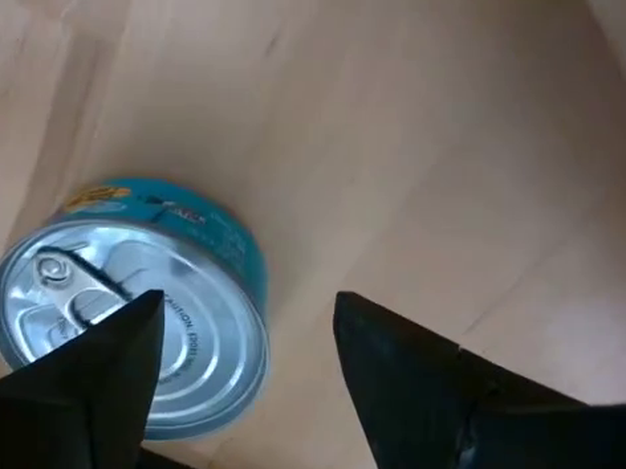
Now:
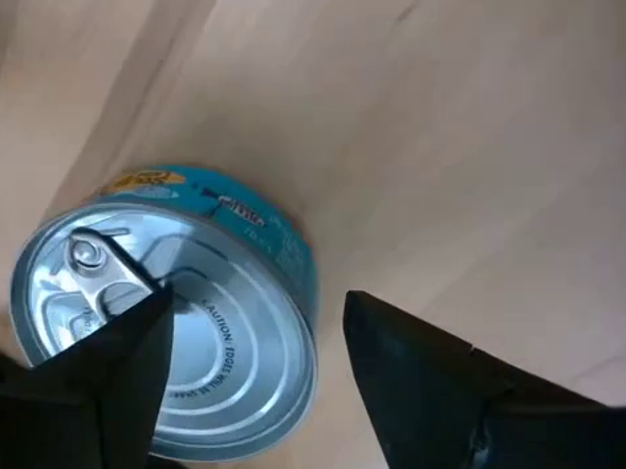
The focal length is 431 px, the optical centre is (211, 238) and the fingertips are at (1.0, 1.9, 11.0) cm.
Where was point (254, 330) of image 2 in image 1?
[211, 317]
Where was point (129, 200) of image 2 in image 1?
[84, 217]
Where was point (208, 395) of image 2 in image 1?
[180, 379]
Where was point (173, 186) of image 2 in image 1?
[121, 198]
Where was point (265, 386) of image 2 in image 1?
[227, 365]
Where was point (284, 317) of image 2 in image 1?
[236, 303]
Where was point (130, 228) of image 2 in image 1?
[89, 241]
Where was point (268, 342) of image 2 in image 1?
[225, 326]
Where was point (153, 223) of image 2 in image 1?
[108, 234]
